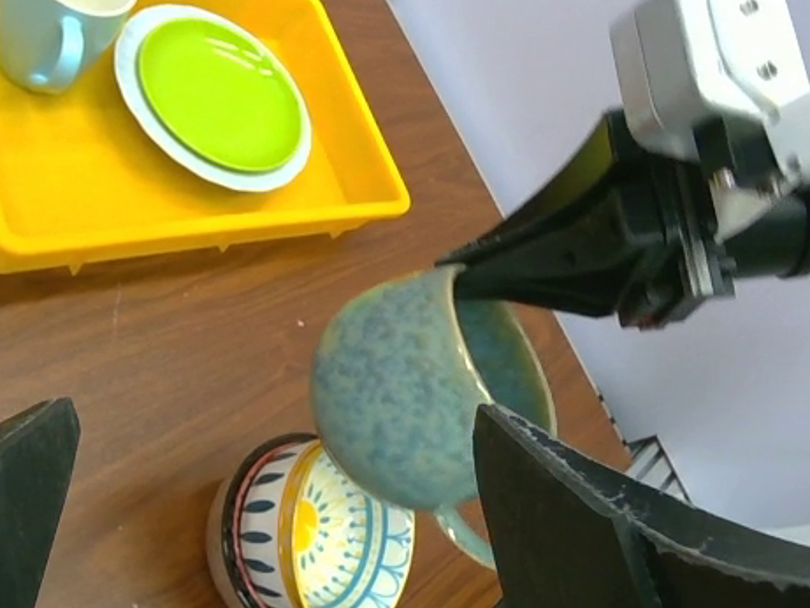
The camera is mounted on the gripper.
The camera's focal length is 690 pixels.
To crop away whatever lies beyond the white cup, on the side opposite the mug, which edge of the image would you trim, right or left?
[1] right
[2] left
2

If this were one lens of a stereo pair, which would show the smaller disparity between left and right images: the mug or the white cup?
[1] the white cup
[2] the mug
1

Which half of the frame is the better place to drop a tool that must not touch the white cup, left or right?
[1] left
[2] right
2

